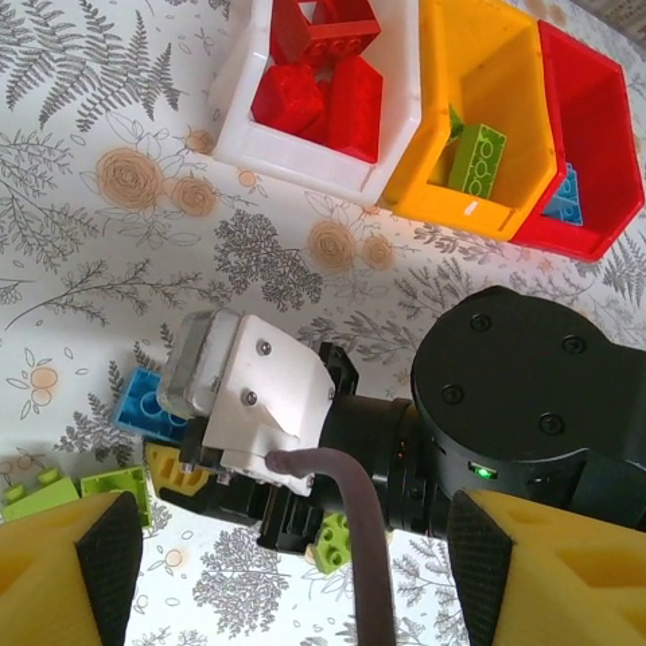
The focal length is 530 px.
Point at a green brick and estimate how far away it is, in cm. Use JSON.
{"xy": [482, 144], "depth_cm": 42.2}
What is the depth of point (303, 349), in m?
0.21
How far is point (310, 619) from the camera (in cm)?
32.1
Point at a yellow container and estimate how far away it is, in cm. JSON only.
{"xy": [482, 59], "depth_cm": 46.0}
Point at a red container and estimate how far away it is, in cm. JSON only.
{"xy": [586, 86], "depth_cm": 49.7}
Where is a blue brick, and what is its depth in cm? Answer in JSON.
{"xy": [140, 416], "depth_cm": 28.0}
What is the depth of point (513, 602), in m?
0.07
